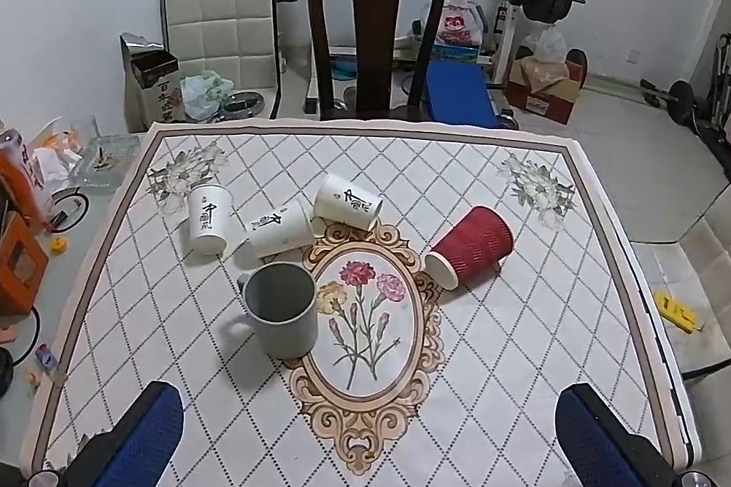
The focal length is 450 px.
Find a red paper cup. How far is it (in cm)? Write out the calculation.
Pixel: (470, 246)
Endpoints: (437, 284), (503, 219)
Span in the image = √((503 − 437)² + (284 − 219)²) = 93 px
Actual span ≈ 13.1 cm
Distance from the camera = focal length × actual span ÷ span in the image = 450 × 13.1 ÷ 93 = 63.4 cm
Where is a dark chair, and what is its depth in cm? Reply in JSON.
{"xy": [375, 31], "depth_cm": 129.8}
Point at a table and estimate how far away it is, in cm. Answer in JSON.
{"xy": [517, 345], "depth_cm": 58.1}
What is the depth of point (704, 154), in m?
2.259
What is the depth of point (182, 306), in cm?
59.4
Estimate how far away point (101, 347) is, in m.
0.543
